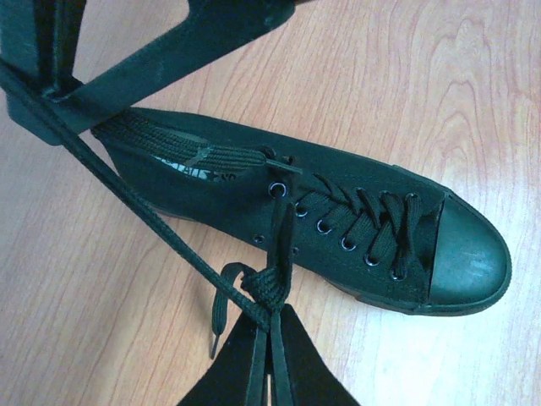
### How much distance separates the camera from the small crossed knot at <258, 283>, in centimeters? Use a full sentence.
From the viewpoint of this photo, the small crossed knot at <258, 283> is 8.1 centimetres away.

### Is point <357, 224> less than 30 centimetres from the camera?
Yep.

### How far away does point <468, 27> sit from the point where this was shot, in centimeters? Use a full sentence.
Relative to the camera, point <468, 27> sits at a depth of 27.1 centimetres.

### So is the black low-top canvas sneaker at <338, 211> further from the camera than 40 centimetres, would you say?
Nope.

